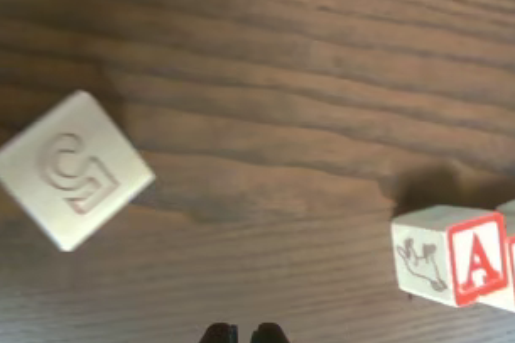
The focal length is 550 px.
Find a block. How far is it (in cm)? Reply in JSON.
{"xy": [70, 166], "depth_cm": 13.8}
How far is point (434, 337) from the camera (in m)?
0.23
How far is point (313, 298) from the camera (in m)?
0.21
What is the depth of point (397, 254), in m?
0.22
